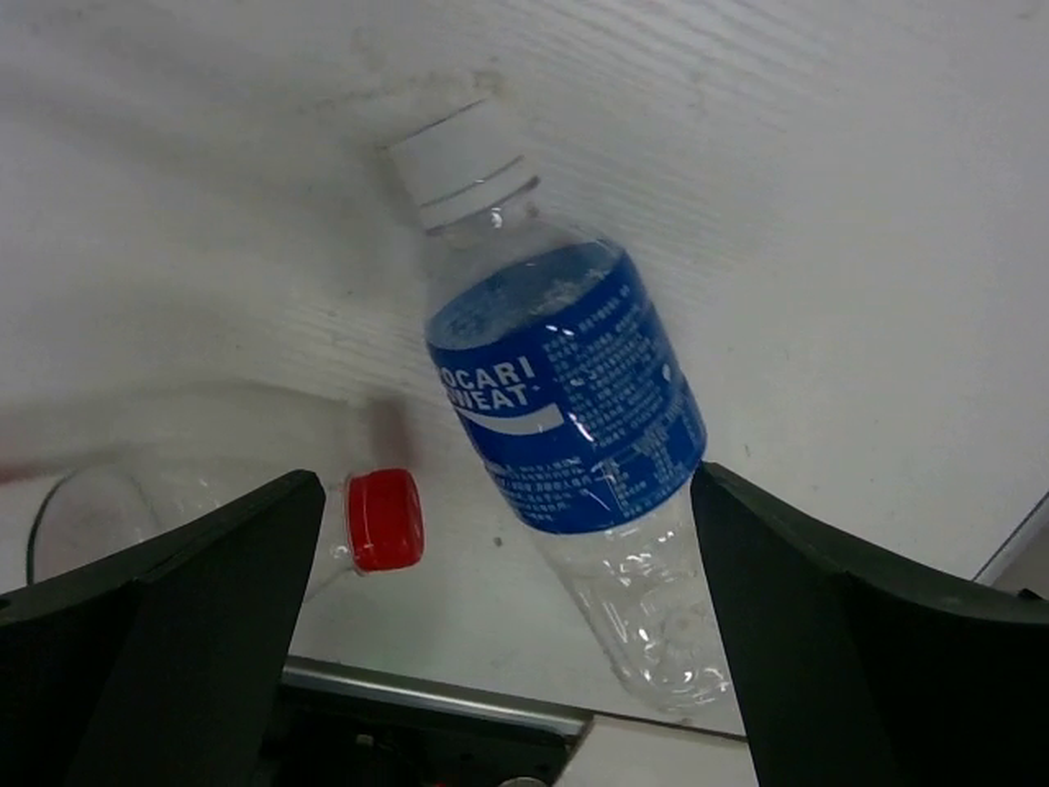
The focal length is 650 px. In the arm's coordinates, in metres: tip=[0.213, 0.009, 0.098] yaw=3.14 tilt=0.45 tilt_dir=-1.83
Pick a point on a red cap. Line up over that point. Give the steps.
Red cap: at (384, 515)
Where the gripper would land: (497, 436)
Gap right in the picture ≈ -0.035 m
Gap up in the picture ≈ -0.037 m
Picture right, in the arm's axes = (cos(yaw), sin(yaw)) = (cos(3.14), sin(3.14)) = (-1.000, 0.002)
Picture up, in the arm's axes = (-sin(yaw), cos(yaw)) = (-0.002, -1.000)
Move = gap right · picture right + gap up · picture up = -0.035 · (-1.000, 0.002) + (-0.037) · (-0.002, -1.000) = (0.035, 0.037) m
Target = tip + move = (0.213, 0.009) + (0.035, 0.037) = (0.248, 0.046) m
Distance to move = √(0.035² + 0.037²) = 0.051 m
Lined up to begin with (within 0.02 m)? 0.051 ≥ 0.02, so no
